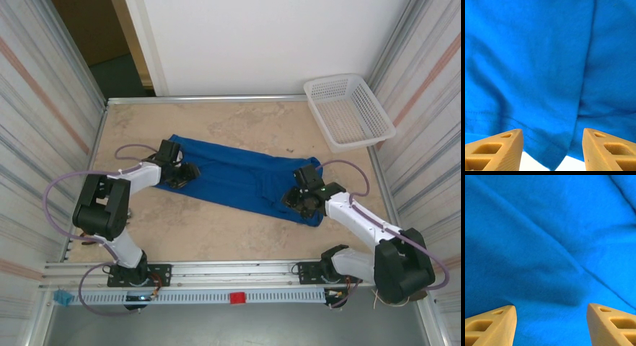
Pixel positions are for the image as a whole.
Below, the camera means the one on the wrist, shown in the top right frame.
fingers -> the stitched hem at (542, 142): lateral, vertical, depth?
A. left by 1.0 centimetres, up by 3.5 centimetres and forward by 2.4 centimetres
B. left by 1.0 centimetres, down by 3.5 centimetres and forward by 2.4 centimetres
-> B
